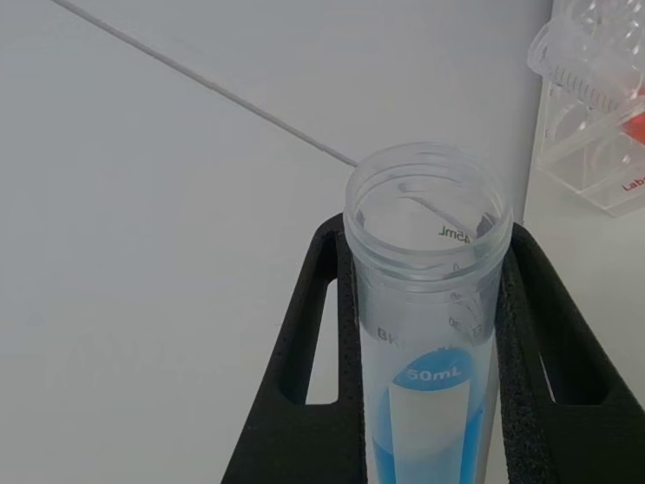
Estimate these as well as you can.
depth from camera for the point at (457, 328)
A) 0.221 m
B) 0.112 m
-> B
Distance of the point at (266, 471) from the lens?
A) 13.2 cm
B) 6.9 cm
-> B
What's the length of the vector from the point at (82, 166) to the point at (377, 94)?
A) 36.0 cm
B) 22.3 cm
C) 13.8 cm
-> B
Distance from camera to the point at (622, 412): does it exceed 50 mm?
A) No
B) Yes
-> B
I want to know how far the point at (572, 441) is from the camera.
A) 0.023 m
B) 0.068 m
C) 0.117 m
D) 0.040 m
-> B
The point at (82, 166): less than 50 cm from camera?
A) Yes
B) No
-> A
